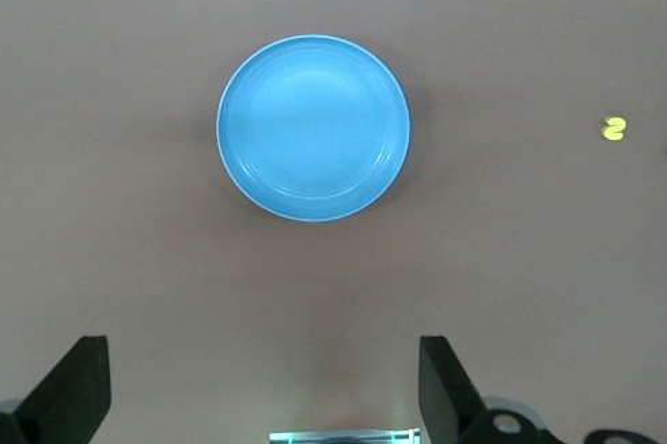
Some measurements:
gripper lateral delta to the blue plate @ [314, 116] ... 0.026 metres right
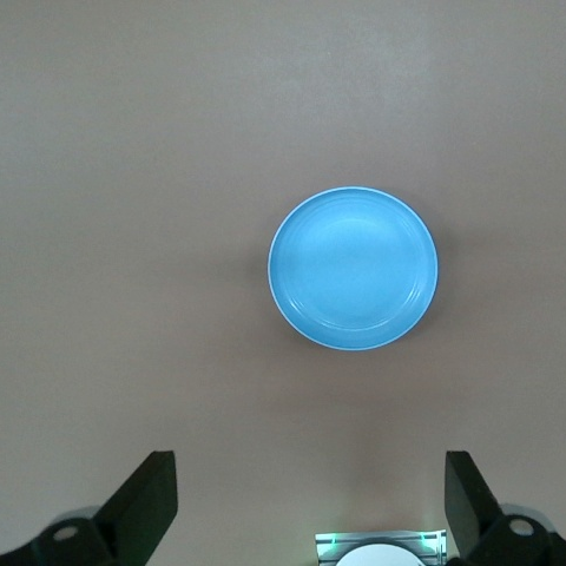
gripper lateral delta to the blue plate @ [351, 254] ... 0.023 metres right
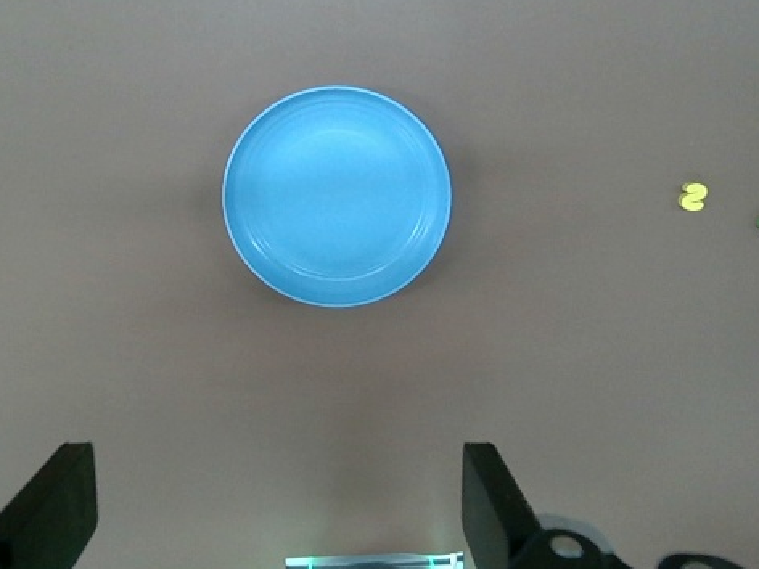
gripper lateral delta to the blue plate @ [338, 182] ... 0.026 metres right
